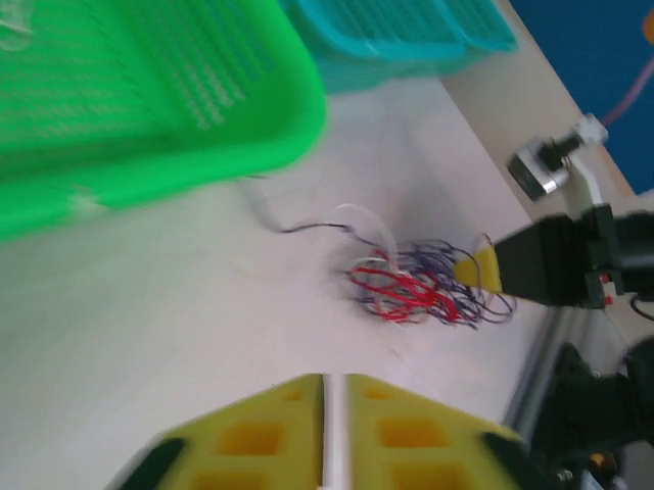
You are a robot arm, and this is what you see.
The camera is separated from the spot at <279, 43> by 221 mm.
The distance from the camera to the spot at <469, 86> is 679 mm.
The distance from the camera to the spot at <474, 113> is 688 mm.
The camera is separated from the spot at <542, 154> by 294 mm.
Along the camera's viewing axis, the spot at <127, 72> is 255 mm out.
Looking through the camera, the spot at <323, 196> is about 337 mm away.
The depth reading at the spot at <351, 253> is 329 mm.
